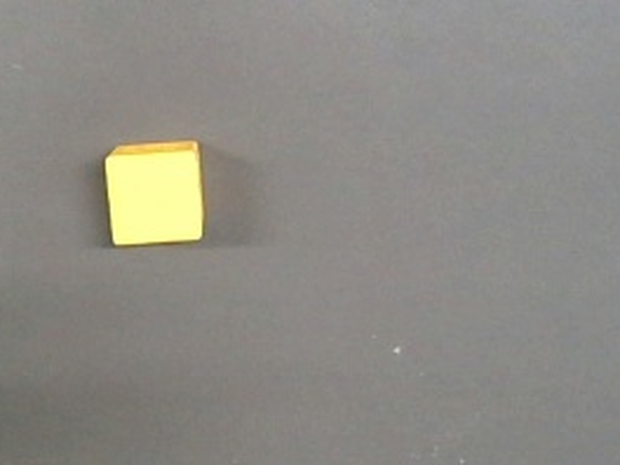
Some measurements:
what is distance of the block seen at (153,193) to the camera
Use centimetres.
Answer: 50 cm
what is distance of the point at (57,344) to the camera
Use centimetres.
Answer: 56 cm
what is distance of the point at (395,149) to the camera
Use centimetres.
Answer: 55 cm
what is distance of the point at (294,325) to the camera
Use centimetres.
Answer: 57 cm
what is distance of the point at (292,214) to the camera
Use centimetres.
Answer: 55 cm
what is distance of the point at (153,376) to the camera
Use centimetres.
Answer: 57 cm
